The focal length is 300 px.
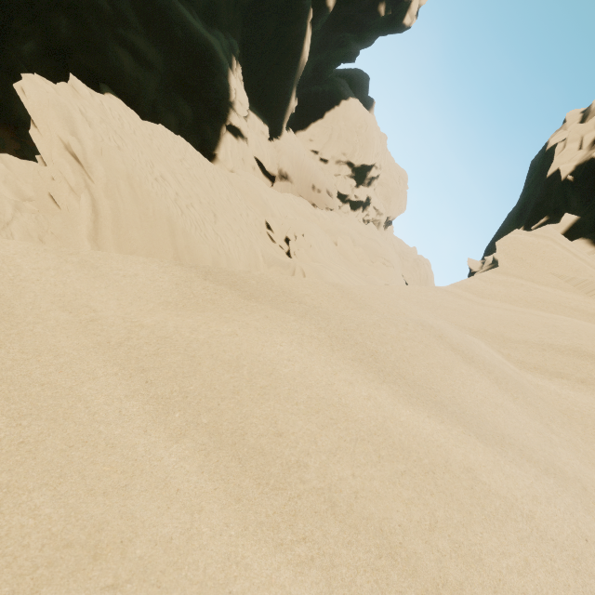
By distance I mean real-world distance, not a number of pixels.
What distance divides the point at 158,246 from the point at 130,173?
2.29 meters

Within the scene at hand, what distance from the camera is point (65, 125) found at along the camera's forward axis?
26.1 ft

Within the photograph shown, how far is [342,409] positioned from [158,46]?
24733 millimetres

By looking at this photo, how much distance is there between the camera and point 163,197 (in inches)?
366

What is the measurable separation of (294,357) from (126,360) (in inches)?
29.3

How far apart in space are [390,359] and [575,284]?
14.5 ft

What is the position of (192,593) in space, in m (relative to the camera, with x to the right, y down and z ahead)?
(-0.28, 0.78, 0.78)

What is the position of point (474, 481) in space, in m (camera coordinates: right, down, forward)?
(0.77, 0.79, 1.29)

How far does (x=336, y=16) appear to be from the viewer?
37.1 metres

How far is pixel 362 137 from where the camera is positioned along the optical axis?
156 feet

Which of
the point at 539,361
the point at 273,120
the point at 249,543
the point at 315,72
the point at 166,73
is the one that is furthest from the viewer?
the point at 315,72

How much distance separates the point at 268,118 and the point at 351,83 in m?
31.7

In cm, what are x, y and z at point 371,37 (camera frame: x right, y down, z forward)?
(1093, -3843, 4400)

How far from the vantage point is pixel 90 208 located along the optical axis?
766 centimetres

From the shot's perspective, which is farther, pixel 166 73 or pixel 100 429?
pixel 166 73

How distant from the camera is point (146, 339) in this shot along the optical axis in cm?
140

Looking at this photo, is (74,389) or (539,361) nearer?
(74,389)

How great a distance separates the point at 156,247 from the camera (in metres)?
8.73

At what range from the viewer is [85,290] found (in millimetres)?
1622

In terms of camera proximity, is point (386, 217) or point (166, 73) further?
point (386, 217)

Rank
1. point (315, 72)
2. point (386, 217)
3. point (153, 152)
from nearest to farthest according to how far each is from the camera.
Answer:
point (153, 152), point (315, 72), point (386, 217)

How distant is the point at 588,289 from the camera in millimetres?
4227

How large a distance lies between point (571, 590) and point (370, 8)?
171 ft
